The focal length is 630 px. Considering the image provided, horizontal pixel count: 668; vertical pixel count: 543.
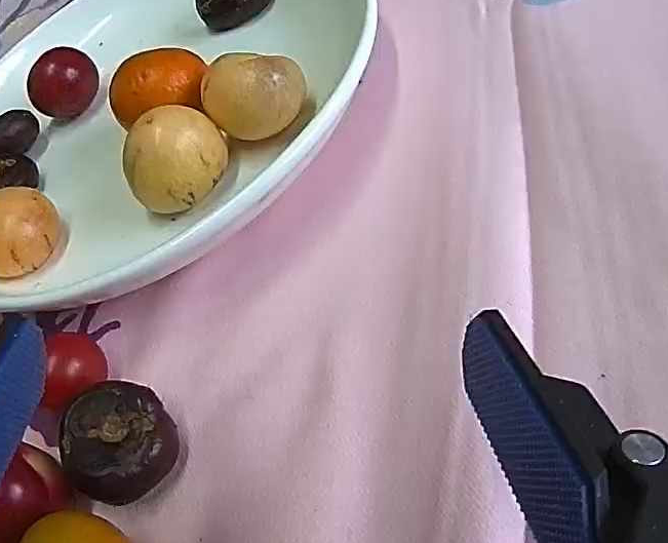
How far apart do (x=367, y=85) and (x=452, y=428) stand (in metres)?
0.157

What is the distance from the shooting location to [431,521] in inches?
6.19

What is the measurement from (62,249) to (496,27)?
0.214 m

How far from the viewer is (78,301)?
0.676ft

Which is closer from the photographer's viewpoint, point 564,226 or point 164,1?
point 564,226

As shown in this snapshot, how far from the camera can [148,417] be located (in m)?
0.185

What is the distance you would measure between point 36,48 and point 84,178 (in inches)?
5.30

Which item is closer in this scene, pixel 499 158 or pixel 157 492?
pixel 157 492

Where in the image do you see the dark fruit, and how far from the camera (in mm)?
(117,441), 181 mm

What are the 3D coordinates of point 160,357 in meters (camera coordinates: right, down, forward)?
(-0.061, 0.032, 0.219)

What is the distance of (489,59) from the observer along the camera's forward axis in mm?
246

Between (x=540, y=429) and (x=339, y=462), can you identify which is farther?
(x=339, y=462)

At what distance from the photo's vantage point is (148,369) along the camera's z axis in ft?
0.712

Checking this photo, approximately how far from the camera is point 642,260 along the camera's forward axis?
0.173 metres

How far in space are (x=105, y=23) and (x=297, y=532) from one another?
12.95 inches

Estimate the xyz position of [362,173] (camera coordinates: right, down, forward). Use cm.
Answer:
(1.1, -3.7, 23.8)

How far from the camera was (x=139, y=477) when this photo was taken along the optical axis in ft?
0.578

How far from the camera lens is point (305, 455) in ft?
0.595
